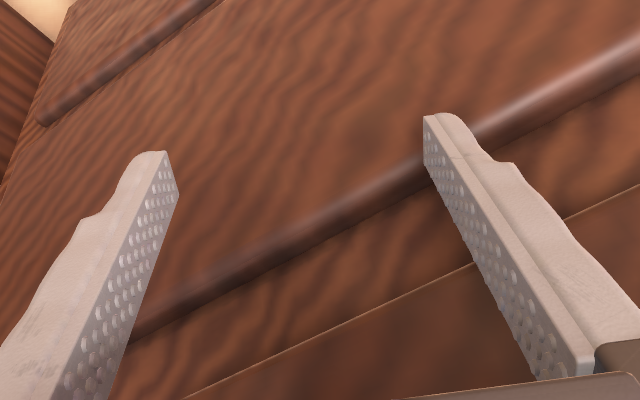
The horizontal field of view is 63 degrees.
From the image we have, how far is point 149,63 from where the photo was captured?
0.352 metres

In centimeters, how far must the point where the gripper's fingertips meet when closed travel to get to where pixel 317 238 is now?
3.8

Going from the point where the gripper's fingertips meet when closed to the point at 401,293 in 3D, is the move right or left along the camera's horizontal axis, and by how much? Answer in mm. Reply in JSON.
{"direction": "right", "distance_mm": 33}

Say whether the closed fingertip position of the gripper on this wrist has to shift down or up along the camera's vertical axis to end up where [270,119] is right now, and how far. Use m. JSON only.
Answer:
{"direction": "up", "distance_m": 0.022}

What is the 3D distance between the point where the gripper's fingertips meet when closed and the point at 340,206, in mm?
28

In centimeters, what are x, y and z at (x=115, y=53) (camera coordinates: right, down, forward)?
(-16.0, -11.5, 40.7)

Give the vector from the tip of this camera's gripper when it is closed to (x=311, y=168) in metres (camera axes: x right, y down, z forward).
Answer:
(0.004, 0.002, 0.032)

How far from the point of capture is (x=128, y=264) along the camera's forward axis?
121 mm

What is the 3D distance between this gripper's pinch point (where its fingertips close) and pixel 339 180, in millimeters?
25

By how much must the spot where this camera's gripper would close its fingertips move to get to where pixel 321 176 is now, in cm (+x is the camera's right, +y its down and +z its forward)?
(0.8, 0.5, 2.6)

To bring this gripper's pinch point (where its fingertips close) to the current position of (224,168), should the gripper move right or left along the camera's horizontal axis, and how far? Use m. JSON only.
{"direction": "left", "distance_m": 0.036}

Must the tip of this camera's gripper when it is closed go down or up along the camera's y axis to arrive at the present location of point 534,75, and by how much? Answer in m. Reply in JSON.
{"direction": "up", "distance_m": 0.025}

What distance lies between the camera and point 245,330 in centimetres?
19.2

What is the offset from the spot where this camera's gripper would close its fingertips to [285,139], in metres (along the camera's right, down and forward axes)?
(-0.007, -0.011, 0.052)

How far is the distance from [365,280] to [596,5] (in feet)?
0.379

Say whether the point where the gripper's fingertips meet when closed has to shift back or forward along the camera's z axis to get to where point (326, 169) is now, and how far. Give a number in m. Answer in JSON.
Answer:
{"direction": "forward", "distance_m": 0.027}

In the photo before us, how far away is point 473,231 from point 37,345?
0.305ft

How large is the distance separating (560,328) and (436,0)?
0.549 feet

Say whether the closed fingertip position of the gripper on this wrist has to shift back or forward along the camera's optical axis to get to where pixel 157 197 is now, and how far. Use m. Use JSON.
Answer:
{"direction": "back", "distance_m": 0.019}

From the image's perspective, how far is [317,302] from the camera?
7.13 inches
